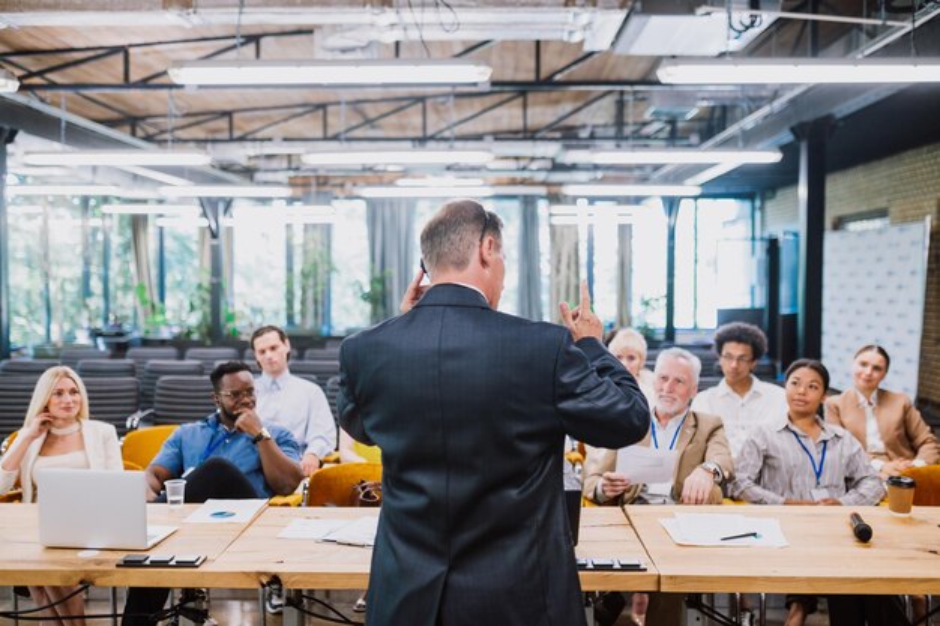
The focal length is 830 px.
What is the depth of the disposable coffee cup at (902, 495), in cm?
287.3
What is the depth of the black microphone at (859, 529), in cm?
256.8
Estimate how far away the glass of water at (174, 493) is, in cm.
299.8
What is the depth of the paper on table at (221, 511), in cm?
294.7
